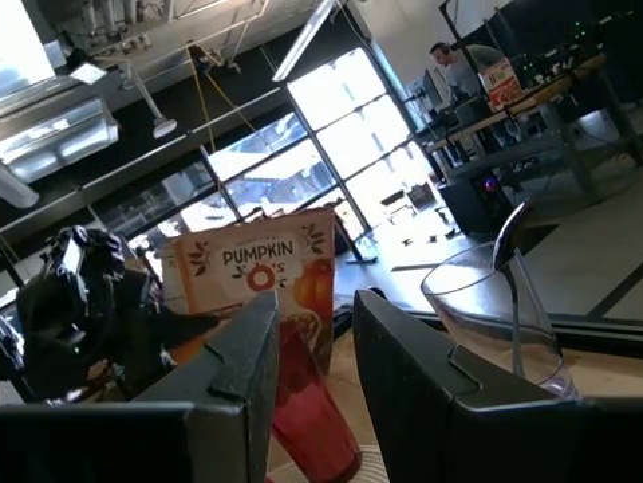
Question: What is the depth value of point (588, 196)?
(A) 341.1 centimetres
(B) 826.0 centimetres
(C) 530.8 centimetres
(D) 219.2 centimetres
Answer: (A) 341.1 centimetres

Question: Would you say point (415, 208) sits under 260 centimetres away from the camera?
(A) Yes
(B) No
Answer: (B) No

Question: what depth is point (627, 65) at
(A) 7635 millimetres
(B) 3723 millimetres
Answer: (B) 3723 millimetres

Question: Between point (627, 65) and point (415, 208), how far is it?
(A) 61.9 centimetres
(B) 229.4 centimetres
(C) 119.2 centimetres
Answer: (B) 229.4 centimetres

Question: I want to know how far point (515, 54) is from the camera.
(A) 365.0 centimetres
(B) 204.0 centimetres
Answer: (A) 365.0 centimetres

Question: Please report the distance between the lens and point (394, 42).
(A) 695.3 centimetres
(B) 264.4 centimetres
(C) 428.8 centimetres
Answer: (C) 428.8 centimetres

